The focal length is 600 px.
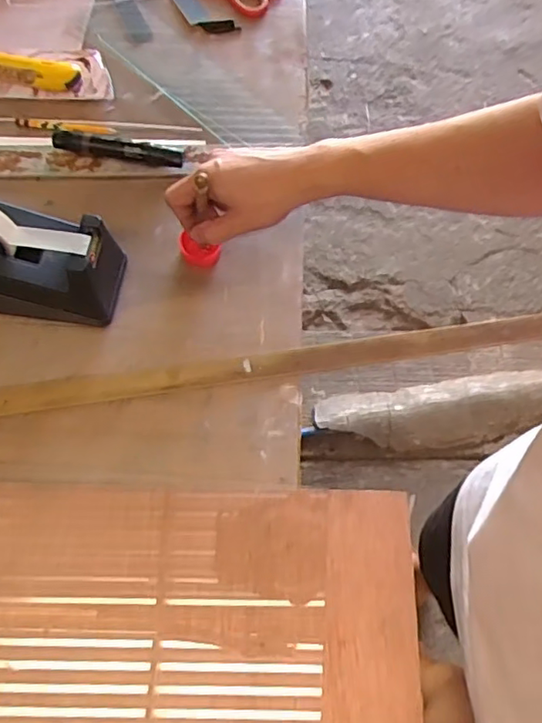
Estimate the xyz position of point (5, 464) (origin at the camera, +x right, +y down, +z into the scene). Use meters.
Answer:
(-0.222, 0.085, 0.519)

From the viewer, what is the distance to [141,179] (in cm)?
61.9

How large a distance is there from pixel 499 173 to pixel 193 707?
0.472 metres

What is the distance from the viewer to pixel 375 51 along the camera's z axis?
5.586 feet

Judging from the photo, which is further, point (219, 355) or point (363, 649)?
point (219, 355)

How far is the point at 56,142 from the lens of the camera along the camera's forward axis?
0.604 metres

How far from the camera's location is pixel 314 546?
52.0 centimetres

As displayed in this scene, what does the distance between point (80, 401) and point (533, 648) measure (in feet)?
1.270

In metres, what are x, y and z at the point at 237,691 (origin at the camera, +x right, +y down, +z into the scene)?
(-0.026, 0.262, 0.509)

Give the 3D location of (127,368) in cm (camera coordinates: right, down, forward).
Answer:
(-13.0, 0.5, 55.0)

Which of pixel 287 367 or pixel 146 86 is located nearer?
pixel 287 367

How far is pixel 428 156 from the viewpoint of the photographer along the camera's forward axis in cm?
42.4

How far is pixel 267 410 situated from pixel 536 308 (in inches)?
44.33

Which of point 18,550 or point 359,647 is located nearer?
point 359,647

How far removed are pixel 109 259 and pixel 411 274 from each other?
1059 millimetres

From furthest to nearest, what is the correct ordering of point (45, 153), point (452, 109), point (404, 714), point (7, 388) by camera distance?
1. point (452, 109)
2. point (45, 153)
3. point (7, 388)
4. point (404, 714)

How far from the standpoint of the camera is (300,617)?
51.8 cm

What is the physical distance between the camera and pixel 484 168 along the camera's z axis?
0.404 meters

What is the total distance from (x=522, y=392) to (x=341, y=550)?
98.0 centimetres

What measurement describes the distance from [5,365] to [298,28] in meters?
0.514

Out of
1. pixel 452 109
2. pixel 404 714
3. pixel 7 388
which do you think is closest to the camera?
pixel 404 714

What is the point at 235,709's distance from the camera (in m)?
0.507

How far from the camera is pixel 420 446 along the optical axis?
1294 millimetres
